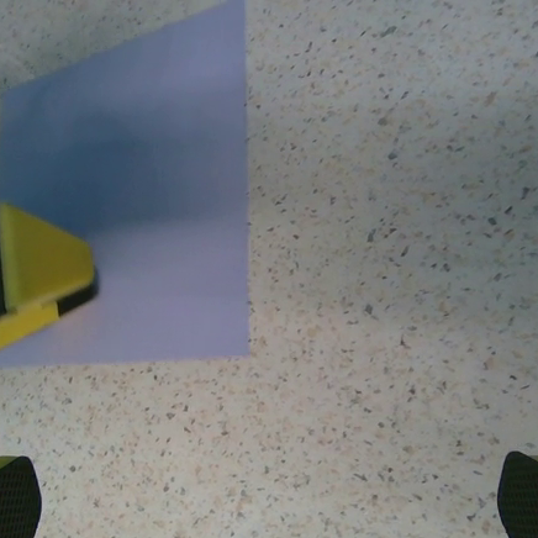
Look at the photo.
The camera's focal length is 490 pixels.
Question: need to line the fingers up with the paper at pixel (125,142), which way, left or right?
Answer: left

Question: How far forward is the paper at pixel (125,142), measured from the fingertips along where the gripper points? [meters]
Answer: 0.226 meters

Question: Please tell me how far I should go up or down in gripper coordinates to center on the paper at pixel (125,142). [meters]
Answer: up 0.031 meters

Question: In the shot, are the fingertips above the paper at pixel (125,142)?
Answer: no

